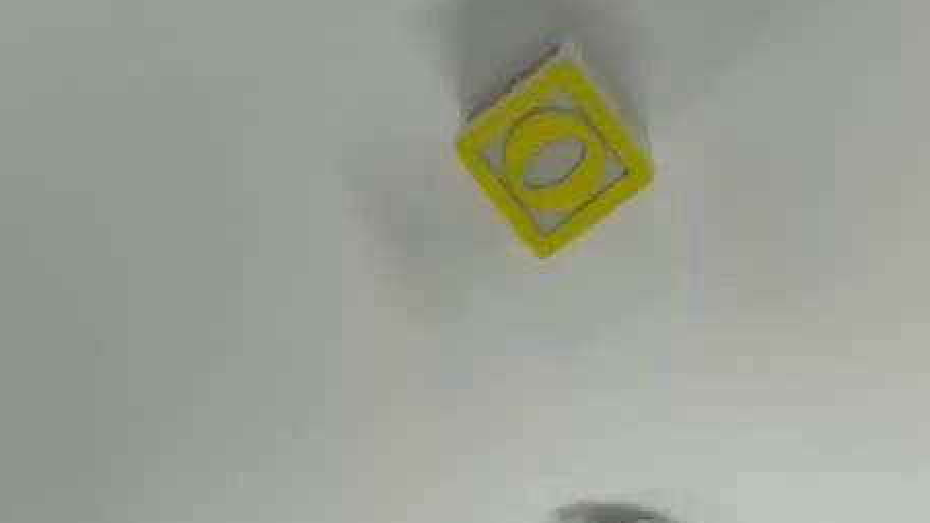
How wide is the yellow-topped cube, so I know how far to open the claw? No need to be exact. Answer in a sentence.
The real-world width of the yellow-topped cube is close to 3 cm.
